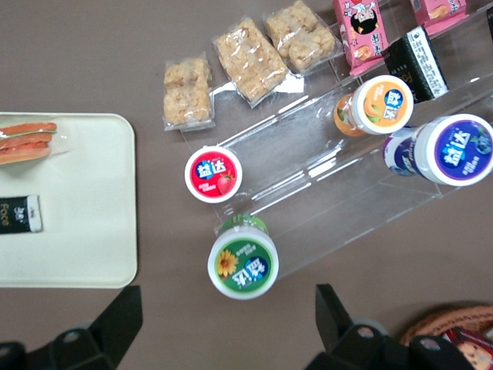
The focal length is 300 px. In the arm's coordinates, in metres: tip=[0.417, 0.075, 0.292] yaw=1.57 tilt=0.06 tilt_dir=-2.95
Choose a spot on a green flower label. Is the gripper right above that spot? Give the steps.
Green flower label: at (243, 262)
Where the gripper would land: (238, 249)
Gap right in the image ≈ 0.003 m
Gap up in the image ≈ -0.010 m
Image right, in the arm's axes = (cos(yaw), sin(yaw)) = (cos(1.57), sin(1.57)) = (0.001, 1.000)
Image up, in the arm's axes = (-sin(yaw), cos(yaw)) = (-1.000, 0.001)
Move = gap right × image right + gap up × image up = 0.003 × (0.001, 1.000) + (-0.010) × (-1.000, 0.001) = (0.010, 0.003) m
New position = tip + move = (0.417, 0.075) + (0.010, 0.003) = (0.427, 0.078) m
Distance to move = √(0.010² + 0.003²) = 0.010 m
Lined up (within 0.02 m)? 0.010 < 0.02, so yes
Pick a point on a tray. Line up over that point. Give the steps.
Tray: at (85, 248)
Where the gripper would land: (238, 249)
Gap right in the image ≈ -0.254 m
Gap up in the image ≈ -0.059 m
Image right, in the arm's axes = (cos(yaw), sin(yaw)) = (cos(1.57), sin(1.57)) = (0.001, 1.000)
Image up, in the arm's axes = (-sin(yaw), cos(yaw)) = (-1.000, 0.001)
Move = gap right × image right + gap up × image up = -0.254 × (0.001, 1.000) + (-0.059) × (-1.000, 0.001) = (0.059, -0.254) m
New position = tip + move = (0.417, 0.075) + (0.059, -0.254) = (0.476, -0.179) m
Distance to move = √(0.059² + (-0.254)²) = 0.261 m
Lined up to begin with (within 0.02 m)? 0.261 ≥ 0.02, so no
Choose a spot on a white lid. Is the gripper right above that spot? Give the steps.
White lid: at (209, 189)
Where the gripper would land: (238, 249)
Gap right in the image ≈ -0.030 m
Gap up in the image ≈ 0.042 m
Image right, in the arm's axes = (cos(yaw), sin(yaw)) = (cos(1.57), sin(1.57)) = (0.001, 1.000)
Image up, in the arm's axes = (-sin(yaw), cos(yaw)) = (-1.000, 0.001)
Move = gap right × image right + gap up × image up = -0.030 × (0.001, 1.000) + 0.042 × (-1.000, 0.001) = (-0.042, -0.030) m
New position = tip + move = (0.417, 0.075) + (-0.042, -0.030) = (0.375, 0.045) m
Distance to move = √((-0.042)² + (-0.030)²) = 0.052 m
Lined up (within 0.02 m)? 0.052 ≥ 0.02, so no
